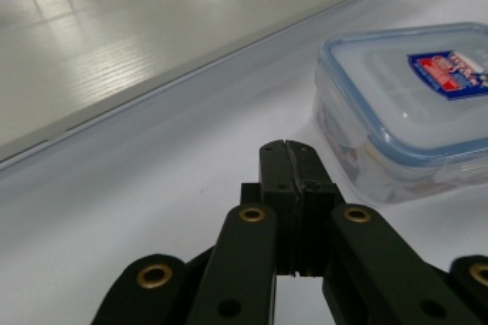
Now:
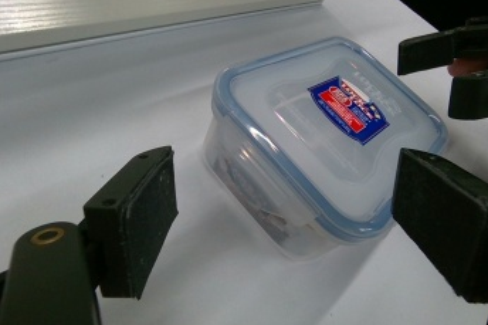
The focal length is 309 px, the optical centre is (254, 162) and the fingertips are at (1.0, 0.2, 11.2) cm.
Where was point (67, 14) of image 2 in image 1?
[155, 65]
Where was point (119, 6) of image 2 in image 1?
[194, 46]
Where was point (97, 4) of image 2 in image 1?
[176, 50]
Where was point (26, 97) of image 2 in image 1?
[136, 138]
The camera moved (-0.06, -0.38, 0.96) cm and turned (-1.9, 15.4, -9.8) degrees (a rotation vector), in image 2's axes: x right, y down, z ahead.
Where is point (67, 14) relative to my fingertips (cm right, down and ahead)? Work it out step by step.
Match in image 1: (155, 65)
Lens distortion: small
Without the rotation = (155, 65) rotated by (1.9, -15.4, 9.8) degrees = (73, 15)
Parallax in x = 73 − 67 = 6 px, too small to triangulate
Depth by eye ≈ 17.5 cm
Right of the camera = (x − centre x) × depth / focal length = (67 − 254) × 17.5 / 309 = -10.6 cm
Down from the camera = (y − centre y) × depth / focal length = (14 − 162) × 17.5 / 309 = -8.4 cm
From the fingertips = (right, down, depth) − fingertips = (-10.6, -8.4, 17.5) − (1.0, 0.2, 11.2) = (-11.6, -8.6, 6.3) cm
Between the fingers? no
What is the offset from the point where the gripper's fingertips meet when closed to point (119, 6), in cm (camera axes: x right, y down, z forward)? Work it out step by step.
Match in image 1: (194, 46)
Lens distortion: small
Without the rotation = (194, 46) rotated by (1.9, -15.4, 9.8) degrees = (124, 7)
Parallax in x = 124 − 119 = 5 px, too small to triangulate
Depth by eye ≈ 19.9 cm
Right of the camera = (x − centre x) × depth / focal length = (119 − 254) × 19.9 / 309 = -8.7 cm
Down from the camera = (y − centre y) × depth / focal length = (6 − 162) × 19.9 / 309 = -10.0 cm
From the fingertips = (right, down, depth) − fingertips = (-8.7, -10.0, 19.9) − (1.0, 0.2, 11.2) = (-9.7, -10.2, 8.7) cm
Between the fingers? no
